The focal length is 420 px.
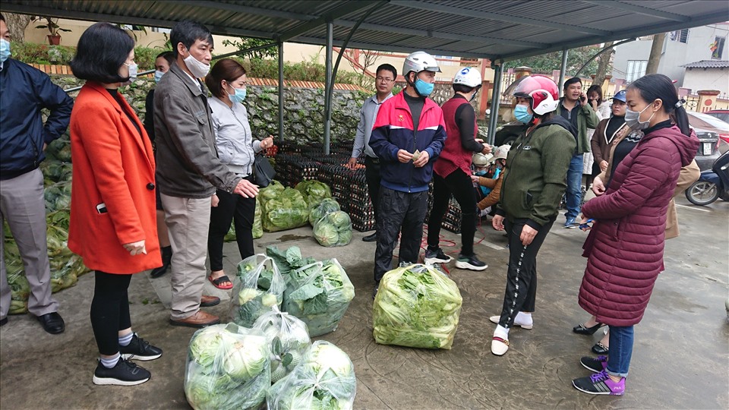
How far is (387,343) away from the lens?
9.70ft

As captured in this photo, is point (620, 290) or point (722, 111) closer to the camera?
point (620, 290)

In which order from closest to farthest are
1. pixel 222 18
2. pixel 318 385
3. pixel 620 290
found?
pixel 318 385
pixel 620 290
pixel 222 18

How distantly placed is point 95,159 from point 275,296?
4.15ft

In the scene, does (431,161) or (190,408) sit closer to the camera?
(190,408)

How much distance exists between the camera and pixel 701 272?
189 inches

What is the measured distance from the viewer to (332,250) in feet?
15.4

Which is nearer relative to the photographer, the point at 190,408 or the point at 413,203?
the point at 190,408

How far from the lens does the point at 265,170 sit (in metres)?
3.57

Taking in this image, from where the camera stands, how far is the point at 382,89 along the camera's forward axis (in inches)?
178

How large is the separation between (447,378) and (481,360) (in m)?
0.36

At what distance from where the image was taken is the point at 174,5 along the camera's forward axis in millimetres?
5520

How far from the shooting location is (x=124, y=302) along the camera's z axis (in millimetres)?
2428

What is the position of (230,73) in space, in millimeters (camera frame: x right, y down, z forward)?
(-1005, -988, 3115)

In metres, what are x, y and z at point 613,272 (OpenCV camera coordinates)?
(1.49, 0.40, 2.48)

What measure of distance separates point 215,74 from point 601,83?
14.4 m

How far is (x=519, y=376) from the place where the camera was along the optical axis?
8.95ft

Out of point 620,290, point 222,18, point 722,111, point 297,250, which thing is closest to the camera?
point 620,290

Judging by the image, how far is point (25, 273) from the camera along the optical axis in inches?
117

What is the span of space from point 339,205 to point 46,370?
340 centimetres

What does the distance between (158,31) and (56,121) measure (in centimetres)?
973

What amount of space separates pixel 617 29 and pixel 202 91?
6.13 metres

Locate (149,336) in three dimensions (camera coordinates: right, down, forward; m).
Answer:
(-1.48, 0.91, 2.86)
